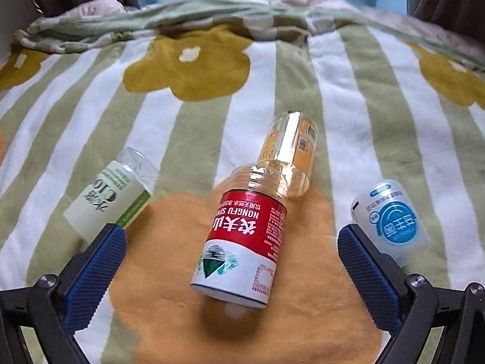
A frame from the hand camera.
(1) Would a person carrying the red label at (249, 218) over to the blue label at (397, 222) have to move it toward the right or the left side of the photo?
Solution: Right.
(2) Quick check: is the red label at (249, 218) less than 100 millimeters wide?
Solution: Yes.
